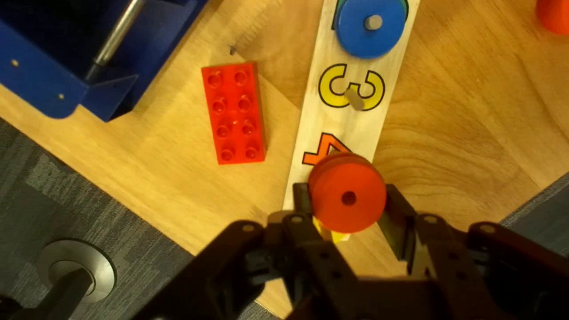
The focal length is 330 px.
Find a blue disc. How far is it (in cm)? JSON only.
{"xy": [371, 26], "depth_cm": 16.9}
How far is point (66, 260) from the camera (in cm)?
138.5
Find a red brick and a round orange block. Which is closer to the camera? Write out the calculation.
Red brick: at (234, 113), depth ≈ 20.3 cm
Round orange block: at (351, 208), depth ≈ 16.6 cm
Compare the depths: 16.6 < 20.3
Closer to the camera: round orange block
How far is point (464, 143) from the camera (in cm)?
22.6
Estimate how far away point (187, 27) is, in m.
0.201
